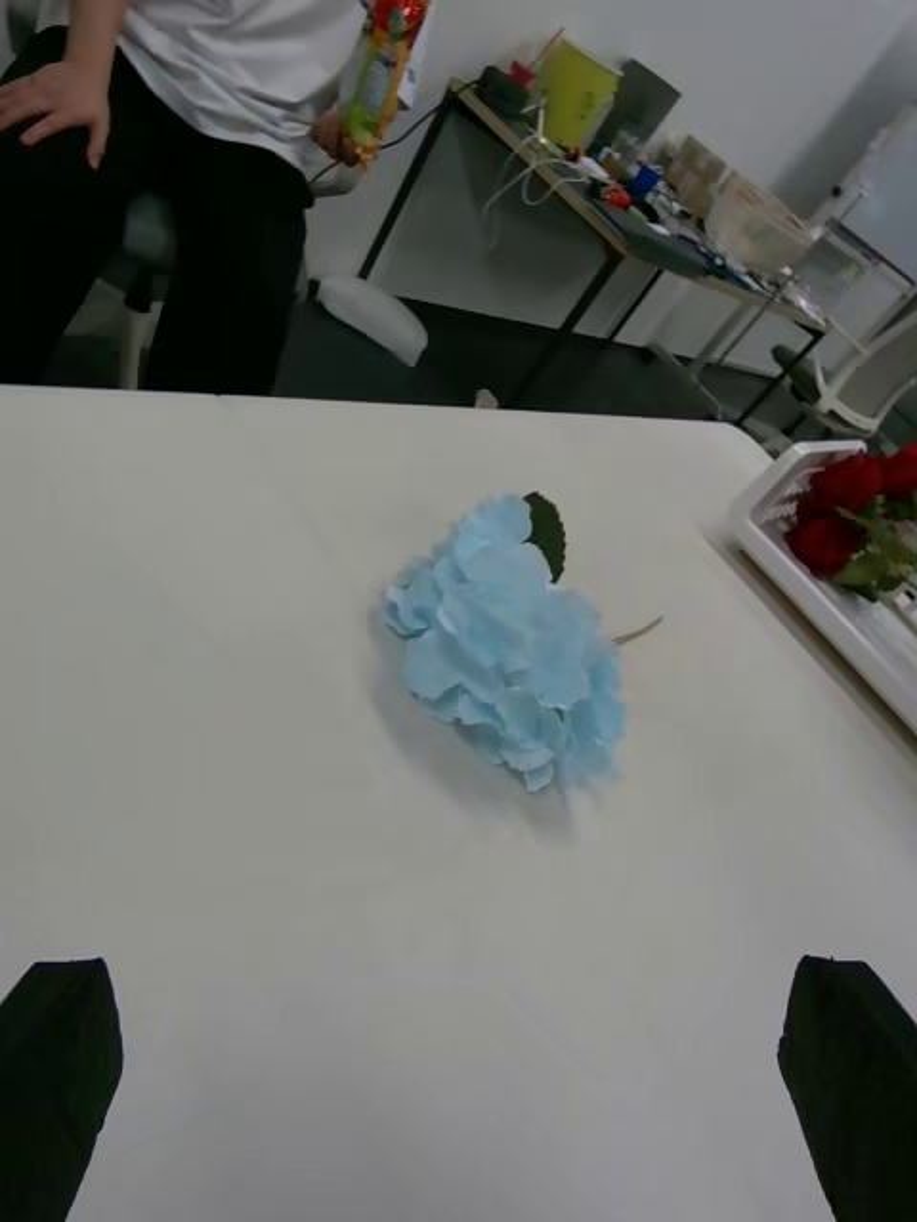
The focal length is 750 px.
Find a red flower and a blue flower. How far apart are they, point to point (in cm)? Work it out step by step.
Red flower: pixel (826, 545), depth ≈ 81.2 cm
Blue flower: pixel (486, 631), depth ≈ 38.6 cm
Offset in the image plane ≈ 39.7 cm
Depth offset = 81.2 − 38.6 = 42.6 cm
Total distance = √(offset in the image plane² + depth offset²) = √(39.7² + 42.6²) = 58.2 cm
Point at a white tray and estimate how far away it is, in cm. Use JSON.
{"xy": [759, 520], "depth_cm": 80.8}
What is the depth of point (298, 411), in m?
0.534
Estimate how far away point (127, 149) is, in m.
1.110
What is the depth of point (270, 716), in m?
0.354
